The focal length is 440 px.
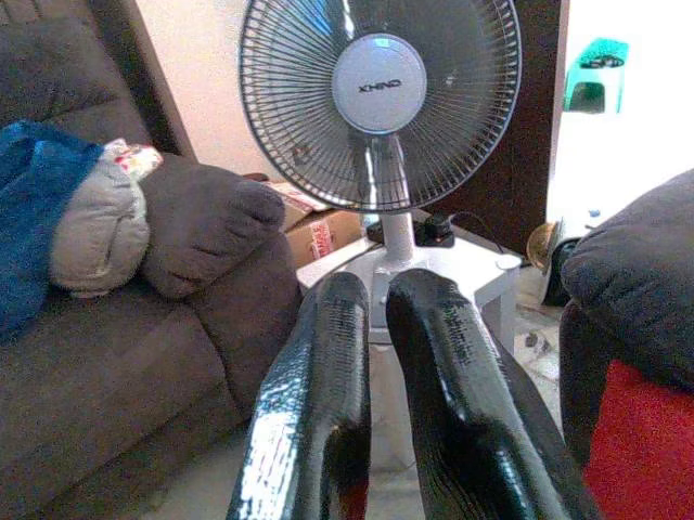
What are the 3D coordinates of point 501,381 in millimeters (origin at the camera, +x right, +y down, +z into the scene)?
(21, 17, 60)

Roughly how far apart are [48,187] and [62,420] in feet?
1.218

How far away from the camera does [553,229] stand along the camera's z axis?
1174 mm

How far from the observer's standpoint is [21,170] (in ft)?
2.392

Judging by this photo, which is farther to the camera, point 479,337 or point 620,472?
point 620,472

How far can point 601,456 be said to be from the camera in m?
0.441

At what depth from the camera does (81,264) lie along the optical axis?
0.755 m

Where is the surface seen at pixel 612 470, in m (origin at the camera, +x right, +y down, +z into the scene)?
(0.259, 0.209, 0.427)

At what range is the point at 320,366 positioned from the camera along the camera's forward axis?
63 millimetres

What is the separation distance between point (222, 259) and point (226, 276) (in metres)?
0.047

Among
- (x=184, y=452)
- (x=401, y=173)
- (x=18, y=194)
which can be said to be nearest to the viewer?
(x=401, y=173)

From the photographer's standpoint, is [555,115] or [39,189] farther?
[555,115]

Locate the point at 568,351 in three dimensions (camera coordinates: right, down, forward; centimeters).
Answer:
(28.6, 12.2, 56.7)

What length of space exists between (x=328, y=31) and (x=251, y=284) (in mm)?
477

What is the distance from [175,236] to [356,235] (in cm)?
42.7

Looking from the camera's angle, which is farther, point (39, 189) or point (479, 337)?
point (39, 189)

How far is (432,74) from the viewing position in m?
0.544

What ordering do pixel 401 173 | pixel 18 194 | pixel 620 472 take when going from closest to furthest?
1. pixel 620 472
2. pixel 401 173
3. pixel 18 194

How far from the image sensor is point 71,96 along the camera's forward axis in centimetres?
102.1

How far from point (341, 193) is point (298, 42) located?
0.635 ft

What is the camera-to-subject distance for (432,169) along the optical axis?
0.590 m

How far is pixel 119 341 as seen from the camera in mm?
725

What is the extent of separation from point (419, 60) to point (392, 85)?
3.8 centimetres
